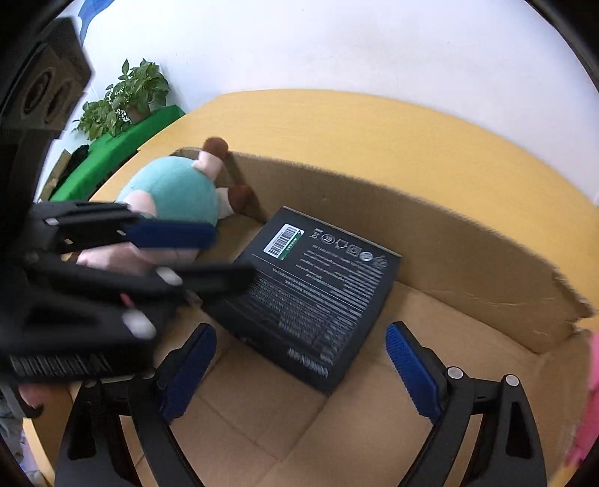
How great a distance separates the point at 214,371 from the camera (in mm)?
152

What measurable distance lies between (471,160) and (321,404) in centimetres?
37.8

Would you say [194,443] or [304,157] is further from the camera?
[304,157]

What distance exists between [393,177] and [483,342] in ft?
0.675

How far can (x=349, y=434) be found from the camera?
0.116 meters

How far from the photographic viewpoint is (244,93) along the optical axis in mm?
586

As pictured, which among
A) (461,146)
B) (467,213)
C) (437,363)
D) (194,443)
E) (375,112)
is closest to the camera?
(437,363)

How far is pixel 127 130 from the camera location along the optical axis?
0.747 meters

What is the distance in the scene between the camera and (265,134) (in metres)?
0.353

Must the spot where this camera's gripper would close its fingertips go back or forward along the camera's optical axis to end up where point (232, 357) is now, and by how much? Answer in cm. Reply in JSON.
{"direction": "forward", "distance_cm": 2.8}

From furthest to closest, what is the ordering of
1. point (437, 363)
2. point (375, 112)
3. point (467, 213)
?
1. point (375, 112)
2. point (467, 213)
3. point (437, 363)

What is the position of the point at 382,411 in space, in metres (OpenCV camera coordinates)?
(0.055, 0.100, 0.121)

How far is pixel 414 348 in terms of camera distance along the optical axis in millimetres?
86

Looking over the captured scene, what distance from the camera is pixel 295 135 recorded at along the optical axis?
1.095ft

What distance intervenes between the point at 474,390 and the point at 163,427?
0.340 feet

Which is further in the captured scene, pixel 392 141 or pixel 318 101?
pixel 318 101

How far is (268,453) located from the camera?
11.4cm

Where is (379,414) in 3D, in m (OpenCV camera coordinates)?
(0.053, 0.101, 0.121)

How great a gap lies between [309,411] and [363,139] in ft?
1.135

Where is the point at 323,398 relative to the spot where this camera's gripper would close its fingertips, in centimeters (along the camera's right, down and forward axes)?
(1.5, 5.5, 0.4)

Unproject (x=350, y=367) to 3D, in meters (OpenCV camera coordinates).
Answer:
(0.035, 0.073, 0.142)

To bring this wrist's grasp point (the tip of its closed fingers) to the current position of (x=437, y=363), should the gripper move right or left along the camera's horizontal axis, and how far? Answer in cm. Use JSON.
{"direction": "right", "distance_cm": 5.5}

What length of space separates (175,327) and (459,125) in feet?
1.904

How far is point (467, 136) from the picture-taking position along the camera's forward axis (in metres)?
0.306

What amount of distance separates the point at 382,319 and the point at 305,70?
637 millimetres

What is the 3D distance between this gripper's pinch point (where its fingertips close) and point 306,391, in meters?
0.052
